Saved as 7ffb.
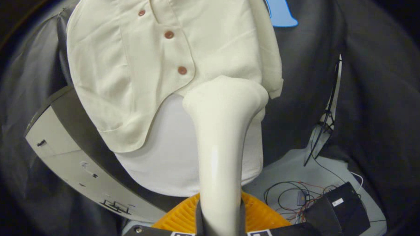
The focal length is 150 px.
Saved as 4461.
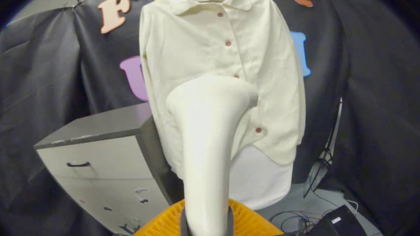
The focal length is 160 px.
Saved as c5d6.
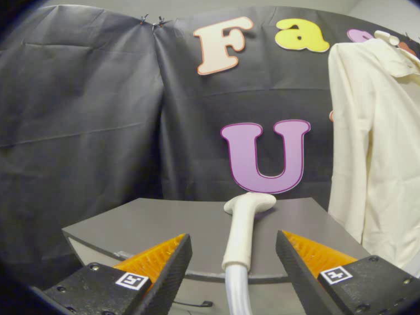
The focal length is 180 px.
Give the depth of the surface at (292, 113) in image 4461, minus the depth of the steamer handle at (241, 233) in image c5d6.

185 mm

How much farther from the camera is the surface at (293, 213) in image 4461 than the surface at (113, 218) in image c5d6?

698 mm

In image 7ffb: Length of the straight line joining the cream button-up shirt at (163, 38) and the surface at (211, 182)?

242 mm

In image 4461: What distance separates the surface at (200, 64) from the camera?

364 mm

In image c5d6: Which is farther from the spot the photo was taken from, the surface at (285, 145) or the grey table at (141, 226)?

the surface at (285, 145)

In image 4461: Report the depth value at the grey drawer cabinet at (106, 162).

375 mm

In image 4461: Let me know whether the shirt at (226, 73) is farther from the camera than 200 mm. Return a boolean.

true

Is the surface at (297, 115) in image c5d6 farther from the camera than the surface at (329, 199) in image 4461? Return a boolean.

false

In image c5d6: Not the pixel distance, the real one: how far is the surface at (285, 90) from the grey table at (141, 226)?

678 mm

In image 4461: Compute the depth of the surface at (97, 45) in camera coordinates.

676 mm

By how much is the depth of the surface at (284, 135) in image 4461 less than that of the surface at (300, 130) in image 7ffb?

460 mm

